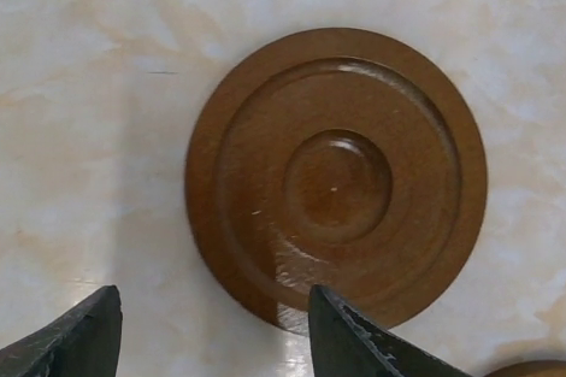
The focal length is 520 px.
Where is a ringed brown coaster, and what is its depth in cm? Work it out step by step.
Pixel: (335, 165)
Opposite edges: (185, 191), (485, 166)
Size in the image = √((485 - 185)² + (191 - 166)²) = 301 px
Physical size ≈ 10.9 cm
Depth = focal length · physical size / size in the image = 520 · 10.9 / 301 = 18.8 cm
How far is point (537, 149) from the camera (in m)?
0.200
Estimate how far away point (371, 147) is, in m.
0.188
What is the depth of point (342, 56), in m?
0.183
